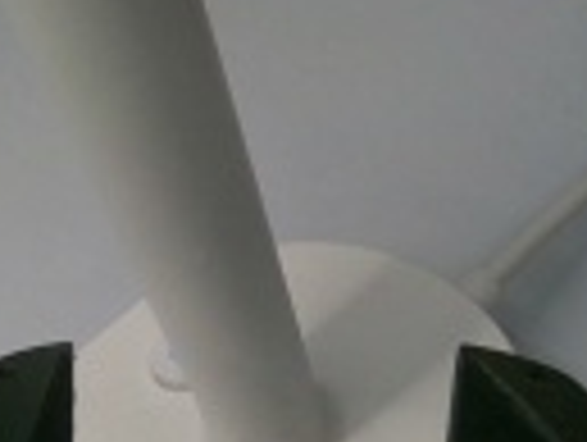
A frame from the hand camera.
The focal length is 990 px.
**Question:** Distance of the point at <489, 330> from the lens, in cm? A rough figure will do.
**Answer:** roughly 21 centimetres

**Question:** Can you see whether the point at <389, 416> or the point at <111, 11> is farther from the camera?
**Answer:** the point at <389, 416>

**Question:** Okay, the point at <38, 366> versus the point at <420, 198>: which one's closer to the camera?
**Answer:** the point at <38, 366>

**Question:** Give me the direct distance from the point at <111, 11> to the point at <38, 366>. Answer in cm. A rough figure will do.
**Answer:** roughly 4 centimetres

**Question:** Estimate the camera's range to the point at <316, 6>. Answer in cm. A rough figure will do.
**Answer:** roughly 33 centimetres

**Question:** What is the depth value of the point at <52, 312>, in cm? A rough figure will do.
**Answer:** roughly 27 centimetres

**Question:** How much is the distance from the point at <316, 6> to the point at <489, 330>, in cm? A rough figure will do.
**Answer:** roughly 15 centimetres

